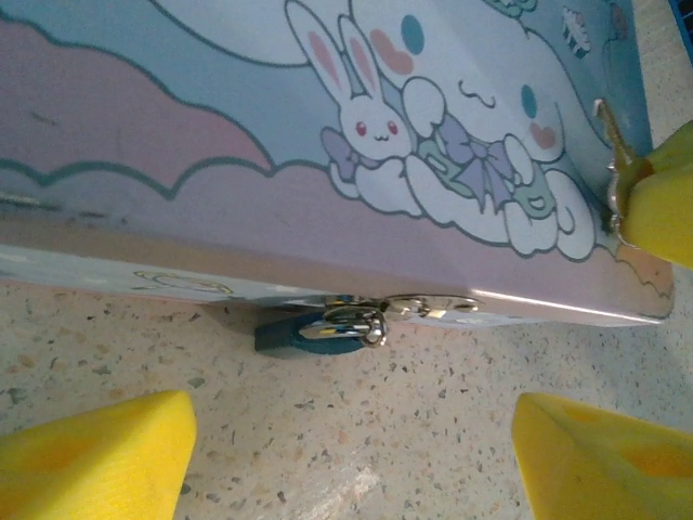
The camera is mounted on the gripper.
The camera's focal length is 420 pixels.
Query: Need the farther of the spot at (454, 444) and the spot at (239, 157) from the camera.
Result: the spot at (454, 444)
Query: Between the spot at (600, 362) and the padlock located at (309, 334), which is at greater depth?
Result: the spot at (600, 362)
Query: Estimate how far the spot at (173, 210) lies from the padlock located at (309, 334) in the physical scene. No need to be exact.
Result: approx. 6 cm
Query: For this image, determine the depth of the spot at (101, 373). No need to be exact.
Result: approx. 10 cm
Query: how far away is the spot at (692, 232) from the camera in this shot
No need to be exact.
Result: approx. 9 cm
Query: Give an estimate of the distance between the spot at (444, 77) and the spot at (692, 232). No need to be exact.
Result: approx. 6 cm
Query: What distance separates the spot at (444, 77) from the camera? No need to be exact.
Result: approx. 8 cm
